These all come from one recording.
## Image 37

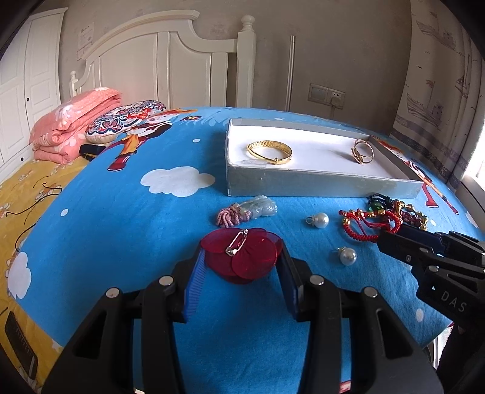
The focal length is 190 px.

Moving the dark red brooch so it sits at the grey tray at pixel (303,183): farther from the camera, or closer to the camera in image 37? Farther
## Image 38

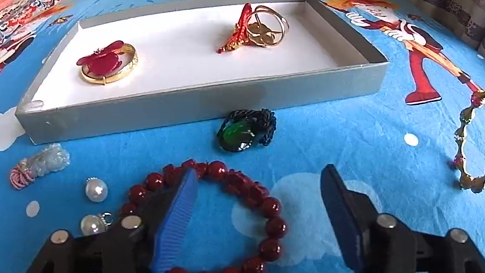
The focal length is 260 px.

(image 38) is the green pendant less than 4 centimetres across Yes
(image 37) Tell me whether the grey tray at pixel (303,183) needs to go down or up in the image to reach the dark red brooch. Down
